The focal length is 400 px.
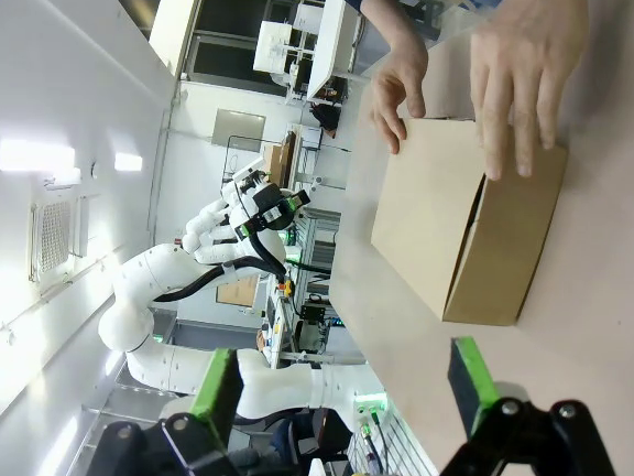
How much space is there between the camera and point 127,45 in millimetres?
3269

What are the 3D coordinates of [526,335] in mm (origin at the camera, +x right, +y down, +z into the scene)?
(202, 95, 340)

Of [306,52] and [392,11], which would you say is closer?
[392,11]

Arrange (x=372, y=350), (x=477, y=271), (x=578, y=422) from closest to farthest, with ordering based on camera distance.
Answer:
(x=578, y=422) → (x=477, y=271) → (x=372, y=350)

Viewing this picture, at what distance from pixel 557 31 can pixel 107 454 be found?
325mm

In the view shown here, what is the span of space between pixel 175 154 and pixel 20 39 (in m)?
4.121

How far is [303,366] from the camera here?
36.22 inches

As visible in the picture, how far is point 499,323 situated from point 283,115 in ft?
19.061

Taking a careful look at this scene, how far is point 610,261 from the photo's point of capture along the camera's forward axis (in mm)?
253

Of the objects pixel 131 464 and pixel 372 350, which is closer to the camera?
pixel 131 464

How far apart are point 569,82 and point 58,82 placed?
2.970 meters

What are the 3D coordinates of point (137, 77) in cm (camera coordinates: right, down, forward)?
(-196.7, -173.5, 379.1)

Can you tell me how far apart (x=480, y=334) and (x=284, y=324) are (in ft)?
6.890

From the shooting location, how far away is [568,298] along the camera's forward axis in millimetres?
295

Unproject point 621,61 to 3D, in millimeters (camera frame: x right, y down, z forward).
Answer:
(255, -149, 240)

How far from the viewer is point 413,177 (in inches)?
18.01

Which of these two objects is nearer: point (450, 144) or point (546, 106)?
point (546, 106)

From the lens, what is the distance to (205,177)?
5859 millimetres

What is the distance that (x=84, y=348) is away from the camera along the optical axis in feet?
10.757

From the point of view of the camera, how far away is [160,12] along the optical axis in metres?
4.869

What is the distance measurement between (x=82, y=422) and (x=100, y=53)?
3.410 meters

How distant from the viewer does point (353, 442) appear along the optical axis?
3.545ft

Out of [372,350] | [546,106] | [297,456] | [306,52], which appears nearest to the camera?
[546,106]
